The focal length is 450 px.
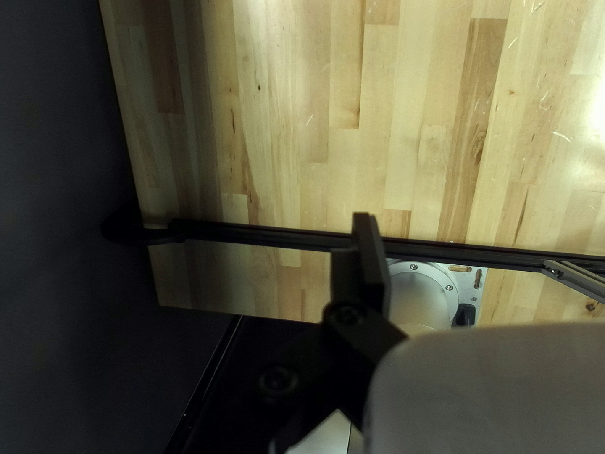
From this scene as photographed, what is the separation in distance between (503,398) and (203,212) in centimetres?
57.2

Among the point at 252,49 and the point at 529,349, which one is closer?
the point at 529,349

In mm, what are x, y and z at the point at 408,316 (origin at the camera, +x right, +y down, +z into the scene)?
(115, 97, 479)

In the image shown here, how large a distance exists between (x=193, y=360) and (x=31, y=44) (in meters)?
0.625

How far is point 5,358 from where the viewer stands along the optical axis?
1.527 ft

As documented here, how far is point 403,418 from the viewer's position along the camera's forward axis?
0.212ft

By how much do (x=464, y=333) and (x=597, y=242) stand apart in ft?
1.812

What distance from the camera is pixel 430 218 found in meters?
0.550

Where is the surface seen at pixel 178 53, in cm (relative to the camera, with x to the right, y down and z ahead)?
(-14.1, -19.8, 51.7)

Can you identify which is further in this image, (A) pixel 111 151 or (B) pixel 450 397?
(A) pixel 111 151

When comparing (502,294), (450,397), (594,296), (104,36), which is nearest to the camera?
(450,397)

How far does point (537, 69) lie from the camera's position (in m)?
0.451

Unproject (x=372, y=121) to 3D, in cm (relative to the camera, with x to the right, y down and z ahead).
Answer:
(8.0, -12.0, 50.9)

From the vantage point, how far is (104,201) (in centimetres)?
60.3

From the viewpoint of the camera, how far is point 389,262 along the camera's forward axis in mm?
573

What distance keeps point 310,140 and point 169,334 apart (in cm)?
45.9

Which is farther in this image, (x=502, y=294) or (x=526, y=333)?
(x=502, y=294)

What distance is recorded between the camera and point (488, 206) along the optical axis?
52.8 cm

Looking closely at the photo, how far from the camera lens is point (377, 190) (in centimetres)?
54.6

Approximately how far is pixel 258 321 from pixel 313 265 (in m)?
0.527

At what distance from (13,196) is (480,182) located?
19.88 inches

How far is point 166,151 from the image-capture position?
1.897 feet

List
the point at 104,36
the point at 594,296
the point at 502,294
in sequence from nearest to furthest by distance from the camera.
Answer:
1. the point at 594,296
2. the point at 104,36
3. the point at 502,294
